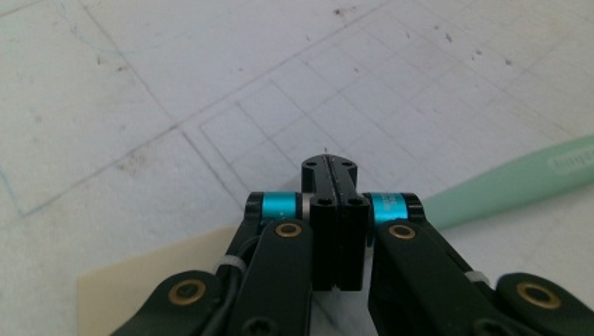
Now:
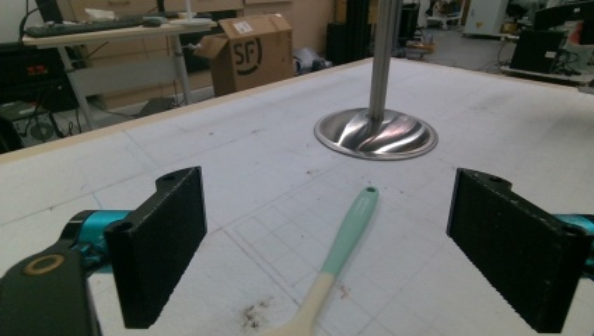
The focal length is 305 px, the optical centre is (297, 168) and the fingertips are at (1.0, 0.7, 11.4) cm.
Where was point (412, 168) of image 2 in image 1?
[529, 12]
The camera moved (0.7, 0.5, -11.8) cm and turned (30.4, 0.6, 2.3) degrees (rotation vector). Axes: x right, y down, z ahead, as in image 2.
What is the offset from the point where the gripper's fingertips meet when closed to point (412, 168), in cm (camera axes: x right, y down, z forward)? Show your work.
In image 1: (529, 12)
Lens distortion: small
With the camera's turn undone = (529, 12) rotated by (-30.4, -0.6, -2.3) degrees = (495, 178)
Shift in x = 495 − 412 = 83 px
Pixels from centre = 495 − 297 = 198 px
Depth = (focal length × move right − pixels from centre × move ahead) ÷ shift = (305 × 0.7 − 198 × (-11.8)) ÷ 83 = (213.5 − (-2336.4)) ÷ 83 = 2549.9 ÷ 83 = 30.7 cm
Right of the camera ≈ 11.7 cm
Down from the camera ≈ 0.1 cm
From the fingertips = (right, down, depth) − fingertips = (11.7, 0.1, 30.7) − (1.0, 0.7, 11.4) = (10.7, -0.6, 19.3) cm
If I closed now, would that point be between the fingertips? no
